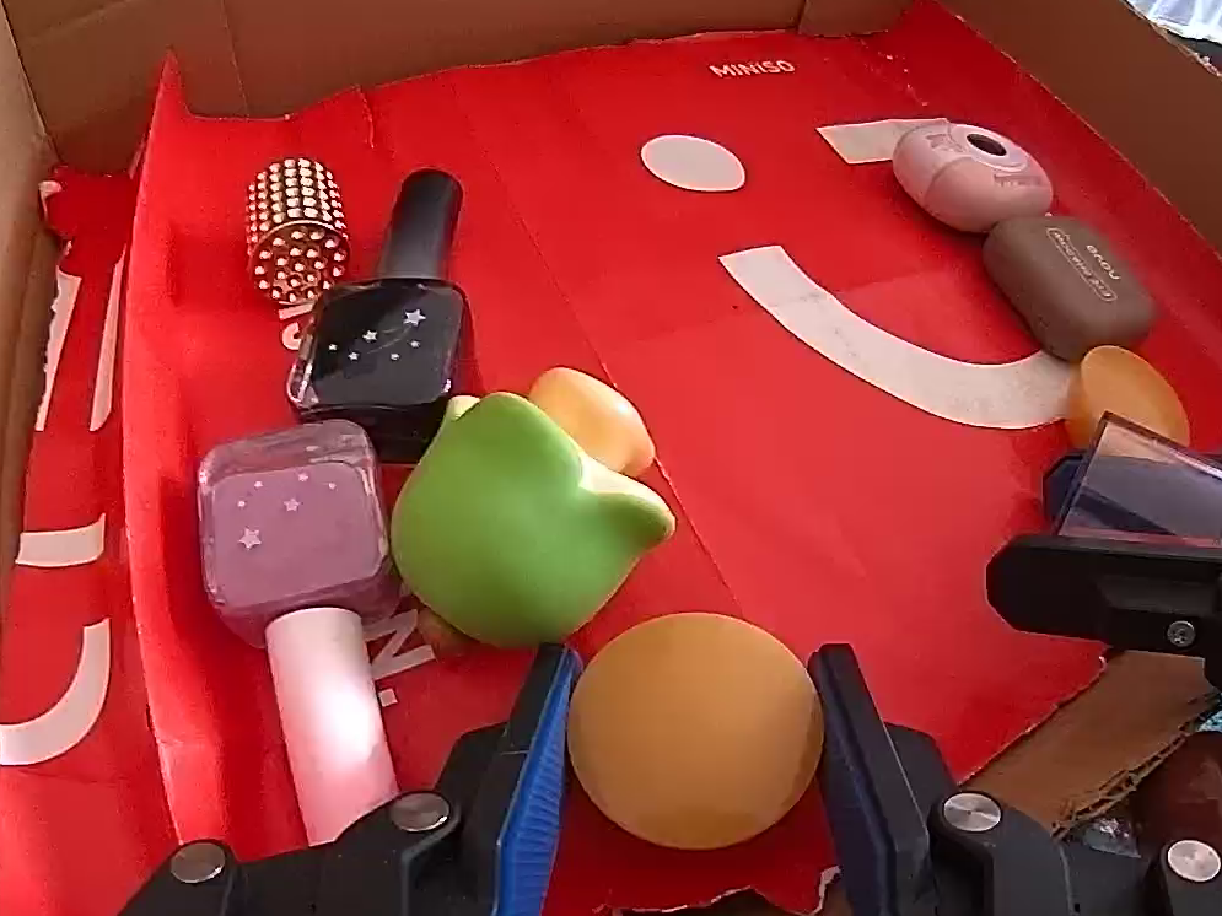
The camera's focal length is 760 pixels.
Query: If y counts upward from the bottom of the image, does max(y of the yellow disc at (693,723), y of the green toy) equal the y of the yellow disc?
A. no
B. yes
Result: A
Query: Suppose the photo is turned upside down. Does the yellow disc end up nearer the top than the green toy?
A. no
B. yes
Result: B
